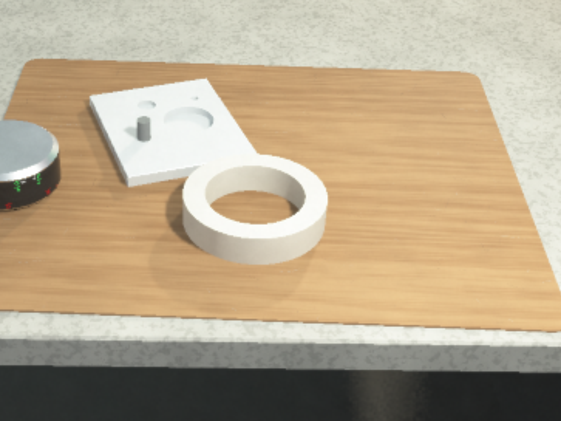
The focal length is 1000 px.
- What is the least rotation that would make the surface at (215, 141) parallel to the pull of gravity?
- about 90°
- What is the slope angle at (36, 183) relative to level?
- about 90°
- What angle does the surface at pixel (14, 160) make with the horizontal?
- about 0°
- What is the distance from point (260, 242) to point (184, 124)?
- about 7.7 inches
